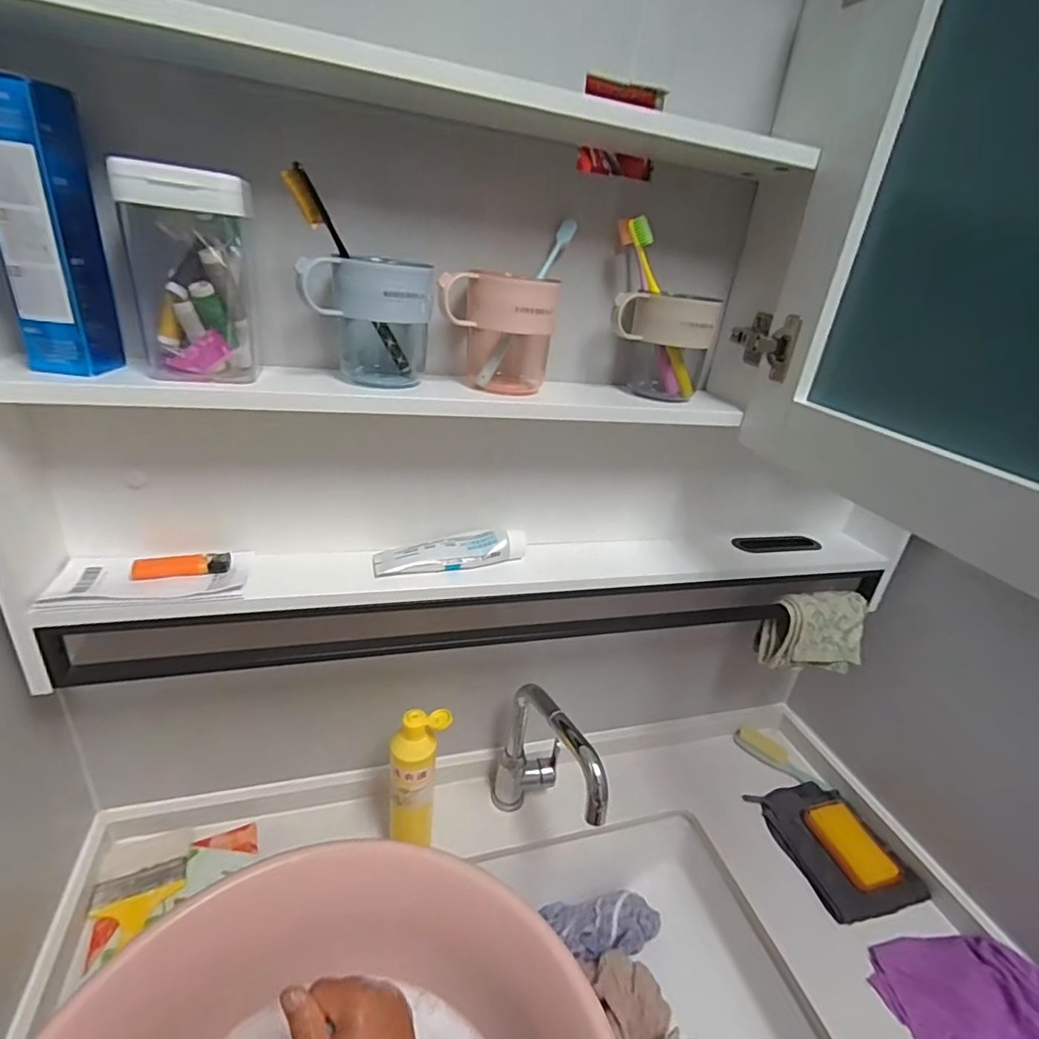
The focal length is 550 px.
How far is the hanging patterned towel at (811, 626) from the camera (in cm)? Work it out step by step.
Edges: (756, 632), (863, 632)
Actual size across the line of sight ≈ 14.7 cm
Size in pixels = 863 − 756 = 107 px
Depth = focal length × actual size / size in pixels = 550 × 14.7 / 107 = 75.6 cm
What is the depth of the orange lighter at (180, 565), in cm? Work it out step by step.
Edges: (129, 570), (231, 562)
Actual size across the line of sight ≈ 9.8 cm
Size in pixels = √((231 − 129)² + (570 − 562)²) = 102 px
Depth = focal length × actual size / size in pixels = 550 × 9.8 / 102 = 52.8 cm
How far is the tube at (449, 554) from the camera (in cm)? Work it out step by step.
Edges: (373, 567), (526, 541)
Actual size across the line of sight ≈ 16.9 cm
Size in pixels = √((526 − 373)² + (567 − 541)²) = 155 px
Depth = focal length × actual size / size in pixels = 550 × 16.9 / 155 = 60.0 cm
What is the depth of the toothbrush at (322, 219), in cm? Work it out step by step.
Edges: (289, 166), (408, 375)
Actual size across the line of sight ≈ 20.2 cm
Size in pixels = √((408 − 289)² + (375 − 166)²) = 241 px
Depth = focal length × actual size / size in pixels = 550 × 20.2 / 241 = 46.1 cm
